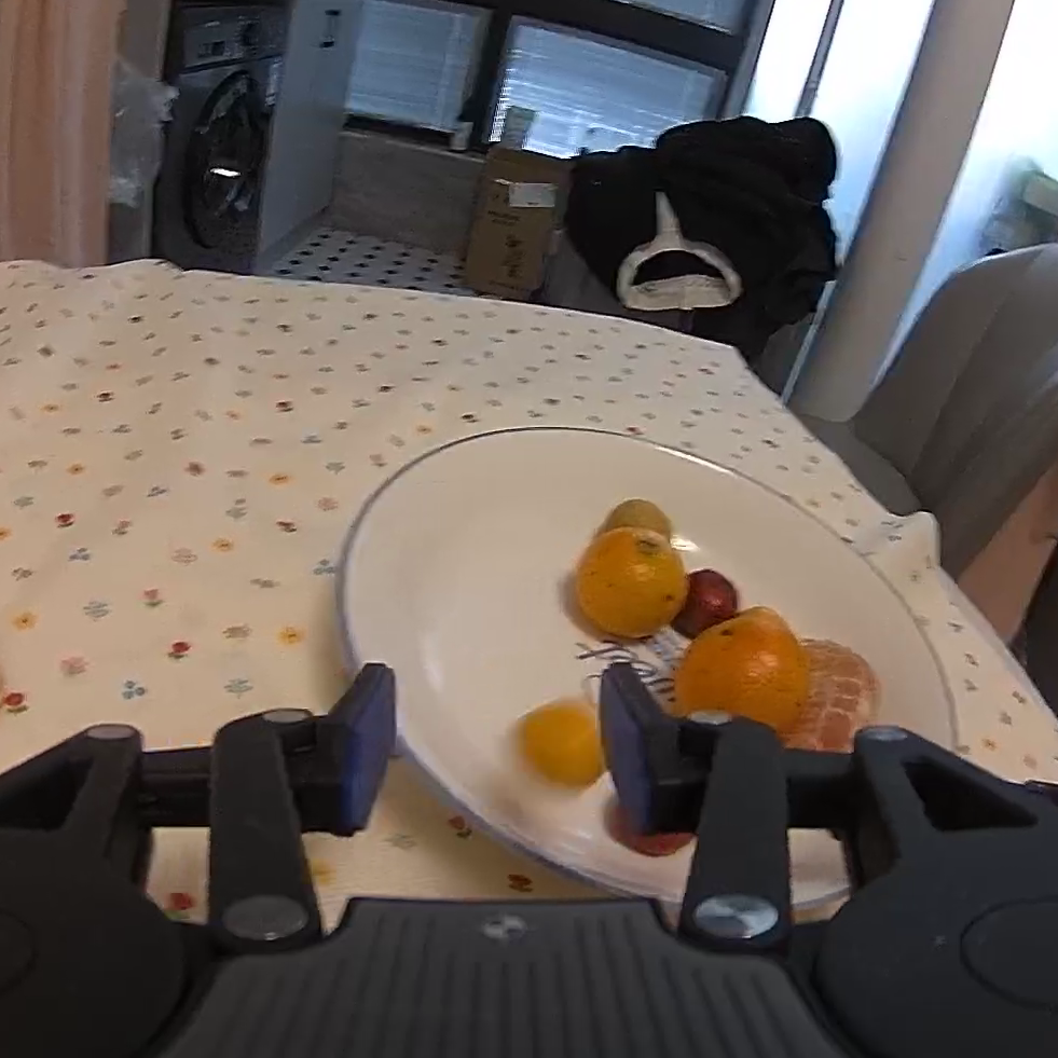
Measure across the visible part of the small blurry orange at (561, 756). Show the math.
Real span: about 2.5 cm
Edge pixels: (551, 702), (567, 787)
Span in pixels = sqrt((567 - 551)^2 + (787 - 702)^2) = 86 px
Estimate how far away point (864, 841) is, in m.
0.080
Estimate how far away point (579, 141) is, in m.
2.581
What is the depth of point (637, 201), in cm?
112.7
